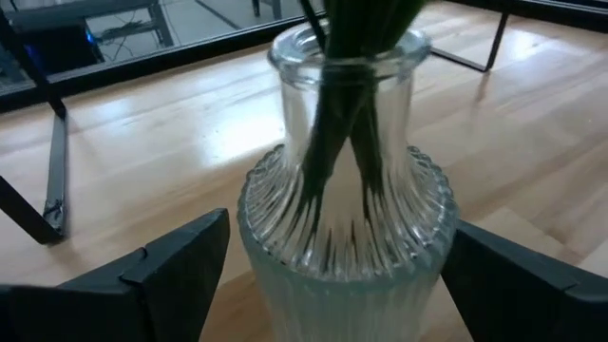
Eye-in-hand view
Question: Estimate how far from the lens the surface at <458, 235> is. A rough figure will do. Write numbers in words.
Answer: eighty-five millimetres

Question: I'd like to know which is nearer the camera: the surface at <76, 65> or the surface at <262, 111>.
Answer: the surface at <262, 111>

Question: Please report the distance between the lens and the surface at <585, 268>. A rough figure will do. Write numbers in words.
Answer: one hundred fifty-two millimetres

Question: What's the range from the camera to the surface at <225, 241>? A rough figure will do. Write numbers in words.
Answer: one hundred four millimetres

